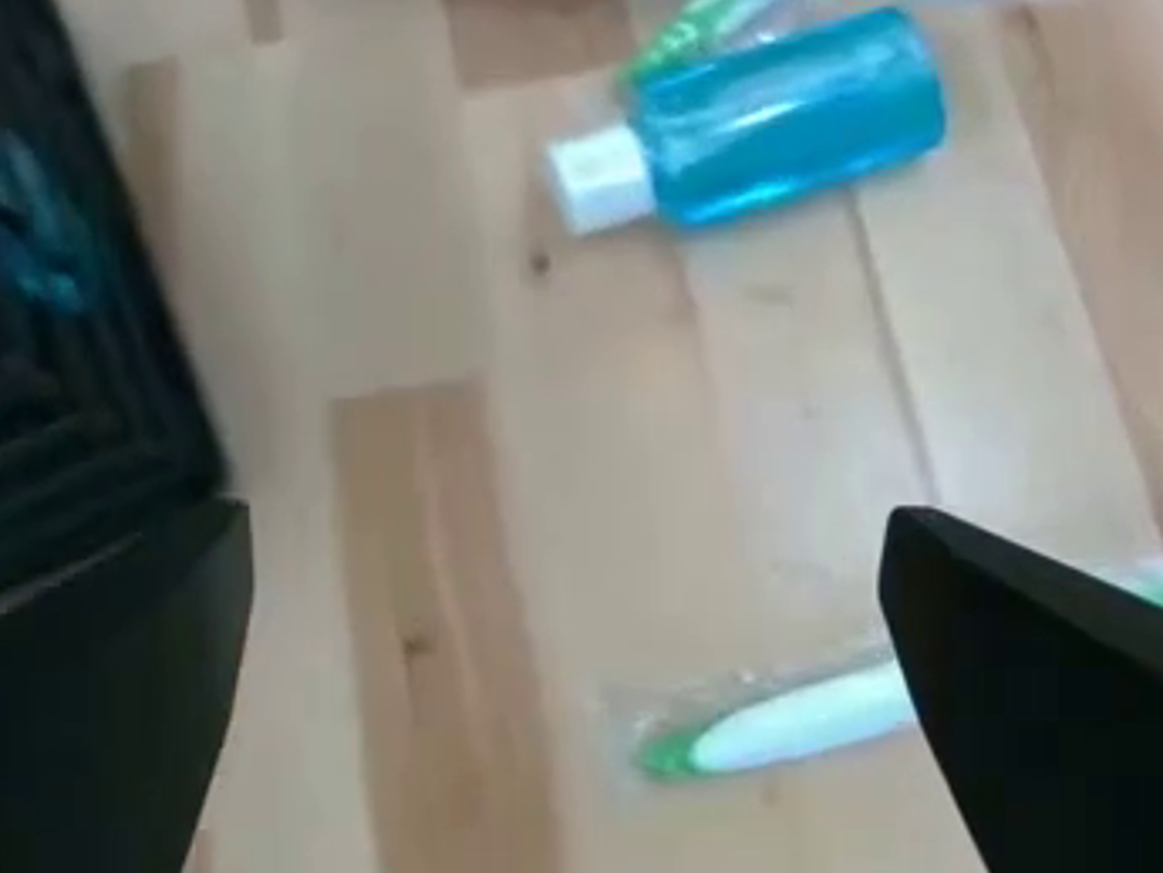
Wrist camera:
Q1. Would you say the teal bottle is wider than 9 centimeters? (Y/N)
A1. N

Q2. What's the real length of the teal bottle, longest dimension? Report lengths in centimetres. Roughly is fine.
A2. About 9 centimeters

Q3. For my lab report, what is the width of the white lid at x=594, y=166? Report lengths in centimetres. Roughly is fine.
A3. About 2 centimeters

Q4. From the camera, how far is the white lid at x=594, y=166? Report lengths in centimetres. Roughly is fine.
A4. About 25 centimeters

